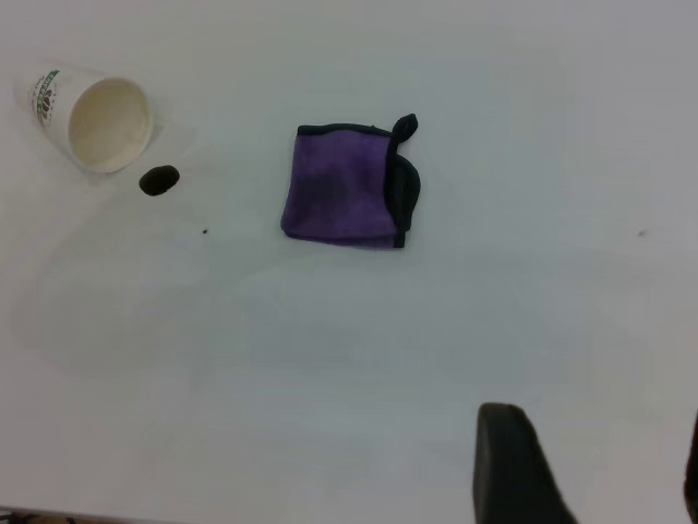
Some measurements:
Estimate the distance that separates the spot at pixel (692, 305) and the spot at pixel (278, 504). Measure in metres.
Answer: 0.344 m.
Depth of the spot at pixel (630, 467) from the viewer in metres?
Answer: 0.452 m.
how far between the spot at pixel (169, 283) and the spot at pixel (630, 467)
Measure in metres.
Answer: 0.373 m.
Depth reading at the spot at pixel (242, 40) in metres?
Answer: 0.710 m.
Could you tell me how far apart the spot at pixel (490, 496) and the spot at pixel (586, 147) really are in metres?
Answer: 0.568 m.
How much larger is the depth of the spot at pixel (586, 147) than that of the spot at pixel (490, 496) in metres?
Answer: 0.514 m.
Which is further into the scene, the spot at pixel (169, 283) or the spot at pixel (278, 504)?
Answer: The spot at pixel (169, 283).
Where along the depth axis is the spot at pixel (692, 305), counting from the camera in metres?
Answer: 0.514 m.
